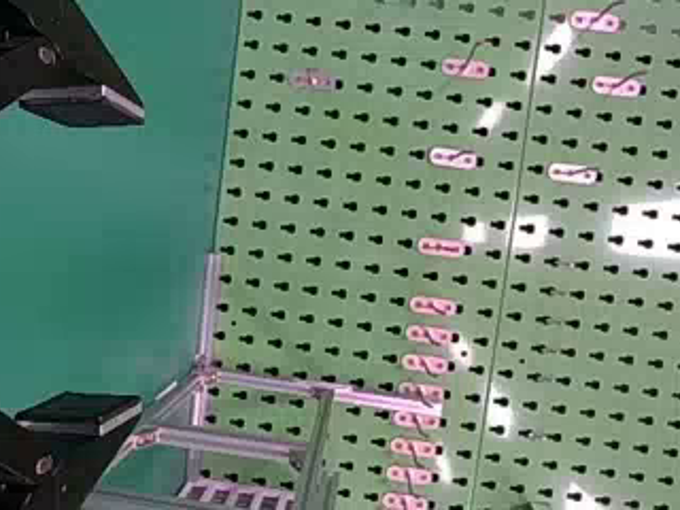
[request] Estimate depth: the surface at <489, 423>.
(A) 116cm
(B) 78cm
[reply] B
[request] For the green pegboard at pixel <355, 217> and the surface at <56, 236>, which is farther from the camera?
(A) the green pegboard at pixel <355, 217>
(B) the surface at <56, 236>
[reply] A
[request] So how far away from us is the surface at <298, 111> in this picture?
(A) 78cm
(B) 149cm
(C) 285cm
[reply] A
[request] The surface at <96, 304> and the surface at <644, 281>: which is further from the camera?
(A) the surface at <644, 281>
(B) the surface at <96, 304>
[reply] A
